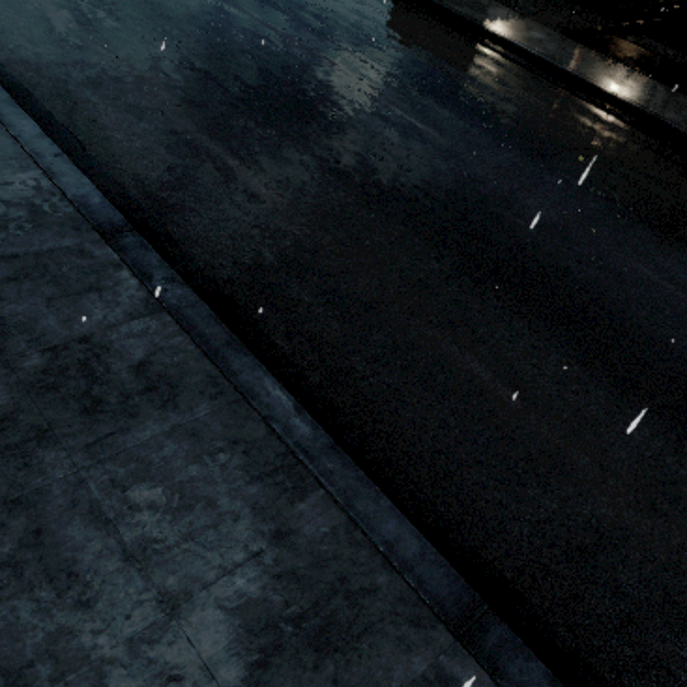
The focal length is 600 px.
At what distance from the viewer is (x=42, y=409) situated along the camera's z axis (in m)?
4.79

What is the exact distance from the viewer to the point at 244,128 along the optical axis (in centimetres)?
934

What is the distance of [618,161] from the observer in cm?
1089

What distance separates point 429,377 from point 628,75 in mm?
12965

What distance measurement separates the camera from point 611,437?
5.57m

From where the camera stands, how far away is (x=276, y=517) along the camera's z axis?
4.29 meters

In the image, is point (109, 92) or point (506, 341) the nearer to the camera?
point (506, 341)

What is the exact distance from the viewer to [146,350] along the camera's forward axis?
17.5ft

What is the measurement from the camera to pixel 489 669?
3600 mm

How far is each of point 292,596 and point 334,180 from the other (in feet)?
20.0

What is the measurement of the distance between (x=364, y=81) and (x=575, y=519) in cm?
955

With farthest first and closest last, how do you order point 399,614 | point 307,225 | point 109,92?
point 109,92
point 307,225
point 399,614

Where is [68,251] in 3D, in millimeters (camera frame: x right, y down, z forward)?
(-2525, -853, 6191)

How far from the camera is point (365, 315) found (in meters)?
6.48

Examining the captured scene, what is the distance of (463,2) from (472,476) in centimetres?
1617

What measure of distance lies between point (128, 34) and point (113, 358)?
27.4 feet

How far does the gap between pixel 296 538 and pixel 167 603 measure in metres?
0.86

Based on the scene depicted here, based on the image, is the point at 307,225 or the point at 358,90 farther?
the point at 358,90

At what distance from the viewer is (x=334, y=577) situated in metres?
4.00

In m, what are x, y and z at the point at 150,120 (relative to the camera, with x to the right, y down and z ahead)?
(-2.60, -3.10, 9.03)

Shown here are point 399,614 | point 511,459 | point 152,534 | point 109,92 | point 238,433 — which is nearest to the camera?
point 399,614

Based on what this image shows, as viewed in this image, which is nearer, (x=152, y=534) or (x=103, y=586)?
(x=103, y=586)

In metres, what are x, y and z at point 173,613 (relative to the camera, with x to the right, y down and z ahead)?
(-0.99, 1.62, 3.76)
